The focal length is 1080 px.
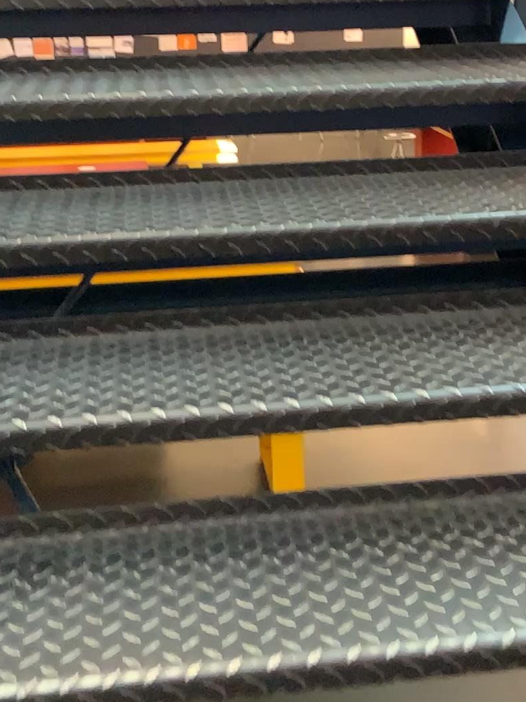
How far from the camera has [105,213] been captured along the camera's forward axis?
1.71m

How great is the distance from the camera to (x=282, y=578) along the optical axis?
1348 mm

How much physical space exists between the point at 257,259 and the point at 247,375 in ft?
1.07

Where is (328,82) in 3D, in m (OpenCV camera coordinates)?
(0.12, -0.51, 2.01)

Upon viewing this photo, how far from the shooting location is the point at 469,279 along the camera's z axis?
1.84 m

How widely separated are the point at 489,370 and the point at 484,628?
1.27 ft

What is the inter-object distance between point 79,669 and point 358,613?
32 cm

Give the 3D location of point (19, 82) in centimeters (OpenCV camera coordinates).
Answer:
(-45, -50, 197)

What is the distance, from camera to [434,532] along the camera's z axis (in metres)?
1.42

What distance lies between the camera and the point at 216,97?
201 centimetres

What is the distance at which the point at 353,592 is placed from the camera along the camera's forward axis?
1.31m

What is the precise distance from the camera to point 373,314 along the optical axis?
1.71m

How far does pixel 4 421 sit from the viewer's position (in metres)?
1.45

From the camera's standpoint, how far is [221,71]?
203 centimetres

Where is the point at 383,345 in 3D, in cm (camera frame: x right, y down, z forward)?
(18, -1, 159)
